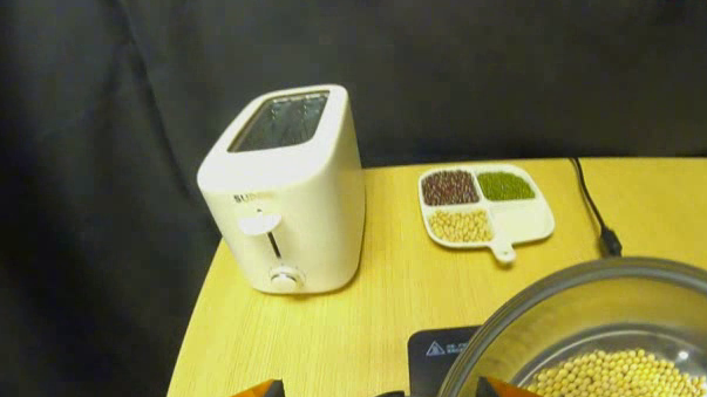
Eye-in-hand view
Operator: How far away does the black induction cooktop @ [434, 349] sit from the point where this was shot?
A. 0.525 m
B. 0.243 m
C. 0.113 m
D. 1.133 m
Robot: B
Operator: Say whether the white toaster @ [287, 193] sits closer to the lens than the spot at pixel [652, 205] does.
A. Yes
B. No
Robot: A
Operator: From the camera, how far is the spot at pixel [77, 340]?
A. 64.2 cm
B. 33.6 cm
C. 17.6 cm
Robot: B
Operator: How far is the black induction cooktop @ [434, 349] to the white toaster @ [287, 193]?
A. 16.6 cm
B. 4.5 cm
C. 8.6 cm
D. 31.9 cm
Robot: A
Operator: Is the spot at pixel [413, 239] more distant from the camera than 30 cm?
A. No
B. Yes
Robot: B
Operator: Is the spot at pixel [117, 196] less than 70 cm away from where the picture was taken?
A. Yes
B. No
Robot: A
